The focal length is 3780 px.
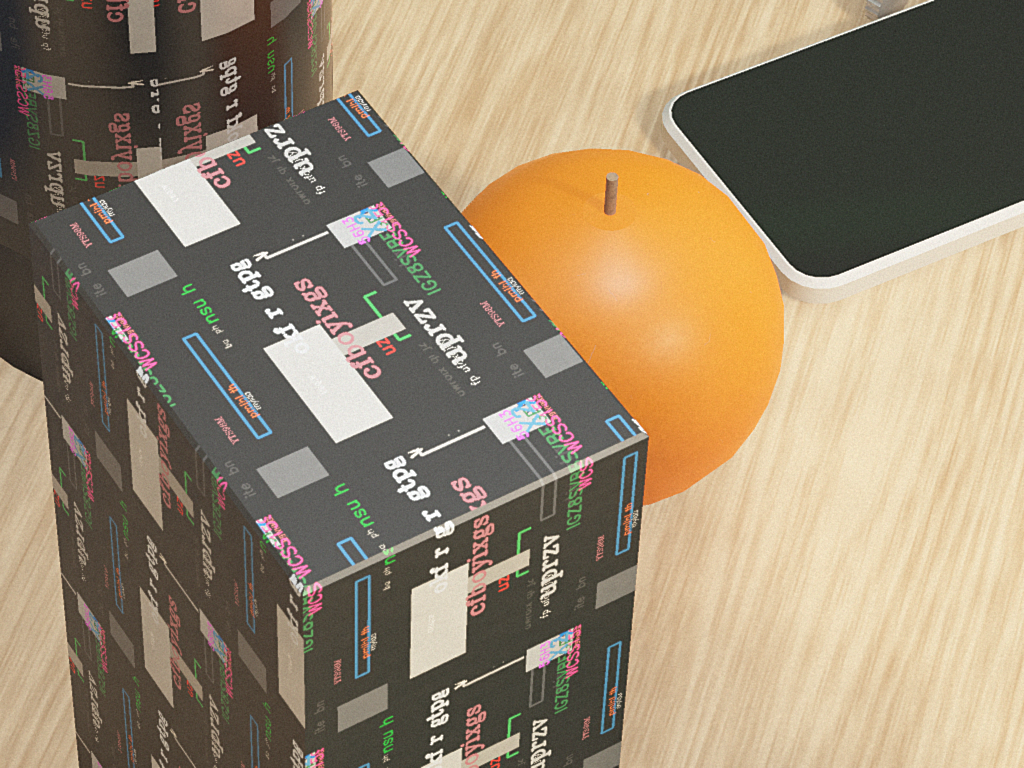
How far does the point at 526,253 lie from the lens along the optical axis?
30.69 inches

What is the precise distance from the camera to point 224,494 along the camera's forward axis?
610mm

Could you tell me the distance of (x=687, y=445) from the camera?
785 mm

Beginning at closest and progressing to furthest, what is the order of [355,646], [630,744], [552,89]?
[355,646], [630,744], [552,89]

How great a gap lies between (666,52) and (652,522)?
0.148 m

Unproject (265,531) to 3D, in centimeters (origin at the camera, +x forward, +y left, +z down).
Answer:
(60.3, 3.9, 2.3)

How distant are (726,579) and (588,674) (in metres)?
0.155

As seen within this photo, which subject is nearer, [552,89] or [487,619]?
[487,619]

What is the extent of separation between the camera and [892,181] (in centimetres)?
88.1

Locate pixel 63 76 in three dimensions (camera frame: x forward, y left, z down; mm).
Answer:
(767, 91, -62)

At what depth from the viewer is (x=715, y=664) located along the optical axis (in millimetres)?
796

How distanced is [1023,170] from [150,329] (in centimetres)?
31.4

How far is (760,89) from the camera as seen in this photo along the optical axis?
900 mm

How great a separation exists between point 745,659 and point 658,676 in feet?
0.063

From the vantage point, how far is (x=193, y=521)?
2.069 ft

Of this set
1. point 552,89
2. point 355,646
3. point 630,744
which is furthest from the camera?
point 552,89

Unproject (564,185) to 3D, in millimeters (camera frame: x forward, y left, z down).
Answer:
(789, -11, -41)

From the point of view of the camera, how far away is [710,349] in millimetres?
778

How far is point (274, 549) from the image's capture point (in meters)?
0.601

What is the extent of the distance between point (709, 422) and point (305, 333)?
0.563 ft

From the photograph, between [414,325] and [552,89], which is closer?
[414,325]

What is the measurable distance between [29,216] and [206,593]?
184 mm
